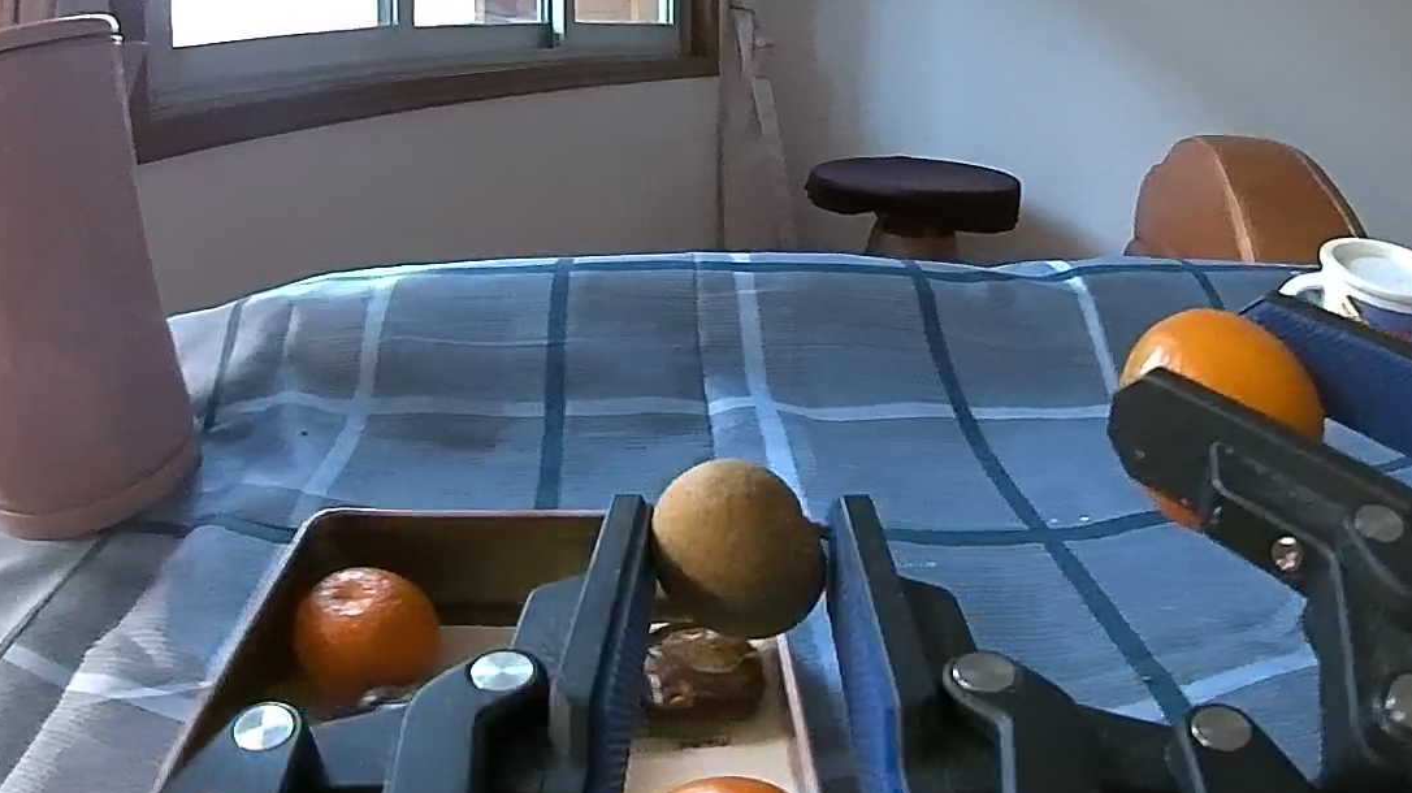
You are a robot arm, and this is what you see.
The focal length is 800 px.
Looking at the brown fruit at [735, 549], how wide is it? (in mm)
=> 24
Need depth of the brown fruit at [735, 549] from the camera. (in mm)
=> 105
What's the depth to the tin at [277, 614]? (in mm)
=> 194
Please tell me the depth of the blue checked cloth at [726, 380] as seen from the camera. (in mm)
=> 410
